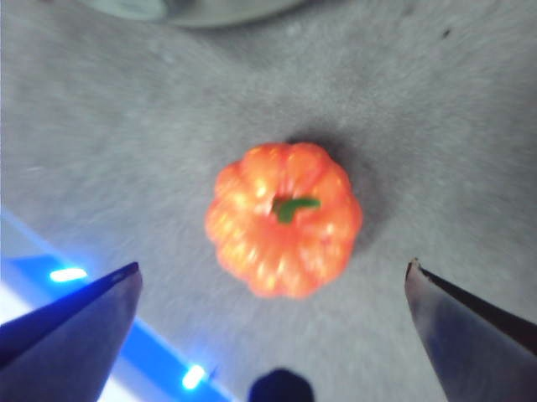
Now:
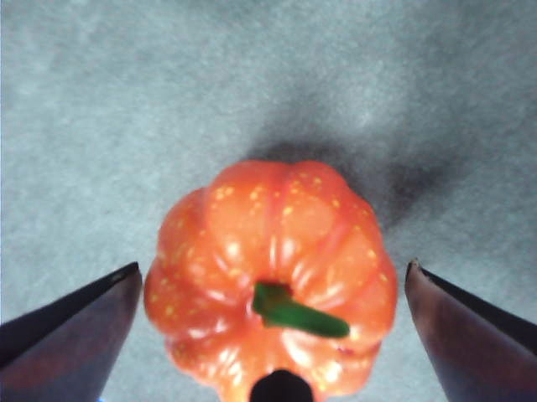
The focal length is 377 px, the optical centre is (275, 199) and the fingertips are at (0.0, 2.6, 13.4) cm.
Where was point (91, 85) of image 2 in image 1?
[172, 109]
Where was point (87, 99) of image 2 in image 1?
[169, 118]
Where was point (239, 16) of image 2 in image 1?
[265, 65]
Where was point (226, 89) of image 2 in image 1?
[256, 108]
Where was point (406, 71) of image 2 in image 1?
[366, 94]
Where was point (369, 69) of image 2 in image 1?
[344, 93]
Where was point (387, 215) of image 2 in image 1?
[361, 183]
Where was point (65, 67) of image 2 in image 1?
[156, 99]
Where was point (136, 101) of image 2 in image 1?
[200, 118]
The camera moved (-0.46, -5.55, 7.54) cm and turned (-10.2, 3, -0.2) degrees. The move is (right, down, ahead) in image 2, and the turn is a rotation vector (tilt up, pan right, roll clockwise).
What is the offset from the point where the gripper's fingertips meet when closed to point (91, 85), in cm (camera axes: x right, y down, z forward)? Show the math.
Match in image 1: (172, 109)
Lens distortion: small
Corrected for the turn = (172, 109) rotated by (10.2, -3, 0.2) degrees = (144, 31)
Parallax in y = 31 − 85 = -54 px
Pixels from centre = 31 − 199 = -168 px
Depth = (focal length × move down − pixels from centre × move ahead) / parallax = (377 × (-5.55) − (-168) × 7.54) / (-54) = (-2092.35 − (-1266.72)) / (-54) = -825.63 / (-54) = 15.3 cm
Right of the camera = (x − centre x) × depth / focal length = (91 − 275) × 15.3 / 377 = -7.5 cm
Down from the camera = (y − centre y) × depth / focal length = (85 − 199) × 15.3 / 377 = -4.6 cm
Offset = (right, down, depth) − fingertips = (-7.5, -4.6, 15.3) − (0.0, 2.6, 13.4) = (-7.5, -7.2, 1.9) cm
Would closing now pinch that exact spot? no
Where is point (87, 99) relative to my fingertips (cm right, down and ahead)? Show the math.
Match in image 1: (169, 118)
Lens distortion: small
Corrected for the turn = (169, 118) rotated by (10.2, -3, 0.2) degrees = (141, 42)
Parallax in y = 42 − 99 = -57 px
Pixels from centre = 42 − 199 = -157 px
Depth = (focal length × move down − pixels from centre × move ahead) / parallax = (377 × (-5.55) − (-157) × 7.54) / (-57) = (-2092.35 − (-1183.78)) / (-57) = -908.57 / (-57) = 15.9 cm
Right of the camera = (x − centre x) × depth / focal length = (87 − 275) × 15.9 / 377 = -7.9 cm
Down from the camera = (y − centre y) × depth / focal length = (99 − 199) × 15.9 / 377 = -4.2 cm
Offset = (right, down, depth) − fingertips = (-7.9, -4.2, 15.9) − (0.0, 2.6, 13.4) = (-7.9, -6.8, 2.5) cm
Would closing now pinch that exact spot? no
